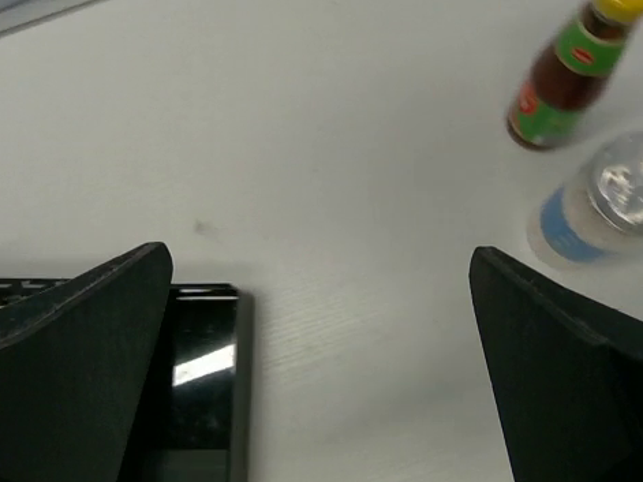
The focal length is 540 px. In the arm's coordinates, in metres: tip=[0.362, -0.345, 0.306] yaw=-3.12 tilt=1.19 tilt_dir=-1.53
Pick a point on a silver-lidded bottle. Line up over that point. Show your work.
Silver-lidded bottle: pixel (638, 189)
Going straight down, the gripper lands at: (350, 325)
Error right in the image ≈ 0.158 m
Error up in the image ≈ 0.061 m
Image right, in the arm's axes = (cos(yaw), sin(yaw)) = (cos(-3.12), sin(-3.12)) = (-1.000, -0.022)
Image up, in the arm's axes = (-sin(yaw), cos(yaw)) = (0.022, -1.000)
Move = error right · image right + error up · image up = 0.158 · (-1.000, -0.022) + 0.061 · (0.022, -1.000) = (-0.157, -0.064) m
Goal = tip + move = (0.362, -0.345) + (-0.157, -0.064) = (0.205, -0.409) m
Distance to move = √((-0.157)² + (-0.064)²) = 0.170 m
Already lined up (within 0.02 m)? 0.170 ≥ 0.02, so no
